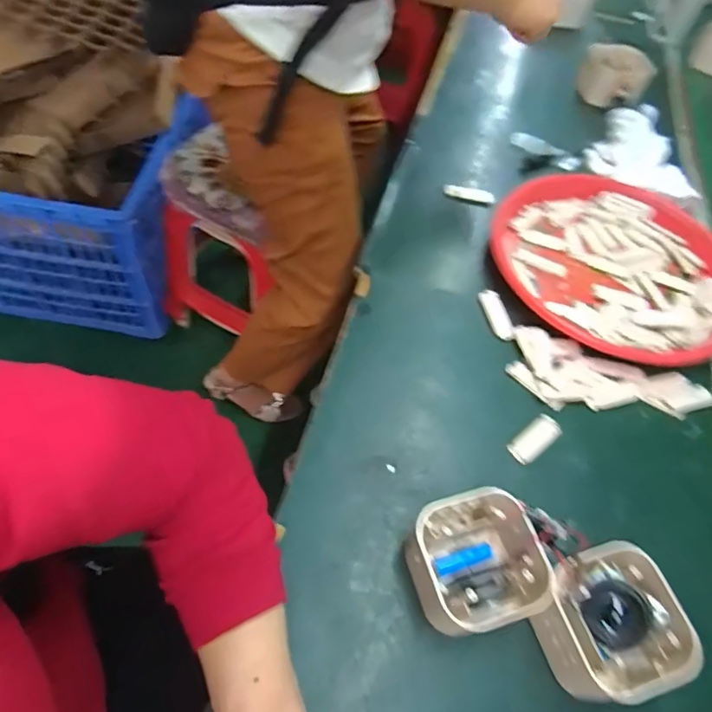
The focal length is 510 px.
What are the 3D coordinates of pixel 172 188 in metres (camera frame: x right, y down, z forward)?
(-0.363, -0.332, 1.015)

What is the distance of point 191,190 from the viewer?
3.284 ft

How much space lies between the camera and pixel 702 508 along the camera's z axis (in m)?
0.472

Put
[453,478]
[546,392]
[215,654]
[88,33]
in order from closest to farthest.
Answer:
[215,654], [453,478], [546,392], [88,33]

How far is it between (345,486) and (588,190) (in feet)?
1.753

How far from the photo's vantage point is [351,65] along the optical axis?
648mm

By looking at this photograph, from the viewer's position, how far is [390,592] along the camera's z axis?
0.407 metres

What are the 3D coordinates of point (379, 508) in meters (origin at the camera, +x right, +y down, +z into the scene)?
(0.020, 0.131, 0.438)

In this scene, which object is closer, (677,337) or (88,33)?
(677,337)

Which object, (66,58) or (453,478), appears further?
(66,58)

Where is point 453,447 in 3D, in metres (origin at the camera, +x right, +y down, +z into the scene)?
(0.092, 0.086, 0.481)

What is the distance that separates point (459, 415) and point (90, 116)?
3.980 feet

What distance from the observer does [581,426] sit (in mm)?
504

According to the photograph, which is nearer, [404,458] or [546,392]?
[404,458]

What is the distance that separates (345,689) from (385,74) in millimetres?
1615

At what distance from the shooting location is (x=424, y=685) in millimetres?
374

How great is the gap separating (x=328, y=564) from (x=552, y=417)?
258 mm

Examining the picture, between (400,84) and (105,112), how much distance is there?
2.825 feet

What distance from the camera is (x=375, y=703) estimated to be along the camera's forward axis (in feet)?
1.199

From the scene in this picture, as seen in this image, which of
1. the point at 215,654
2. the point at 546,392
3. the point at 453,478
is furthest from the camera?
the point at 546,392

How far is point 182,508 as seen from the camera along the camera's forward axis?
343 millimetres

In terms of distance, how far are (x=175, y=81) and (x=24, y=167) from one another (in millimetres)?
380

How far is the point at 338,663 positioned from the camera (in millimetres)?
379
